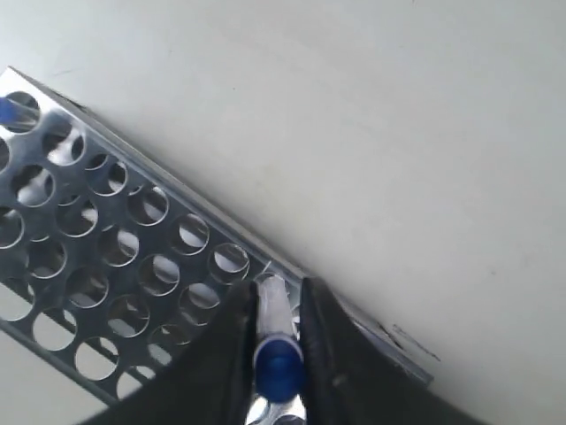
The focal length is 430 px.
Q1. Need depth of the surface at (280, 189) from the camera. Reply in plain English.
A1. The depth is 317 mm.

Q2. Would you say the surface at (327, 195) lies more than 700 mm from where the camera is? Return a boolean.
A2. False

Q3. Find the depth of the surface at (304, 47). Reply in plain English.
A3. Roughly 318 mm.

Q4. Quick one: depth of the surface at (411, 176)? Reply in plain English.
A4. 321 mm or so.

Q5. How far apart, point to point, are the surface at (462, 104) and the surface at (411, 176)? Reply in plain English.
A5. 65 mm or so.

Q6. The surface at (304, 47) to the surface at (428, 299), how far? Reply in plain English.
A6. Roughly 204 mm.

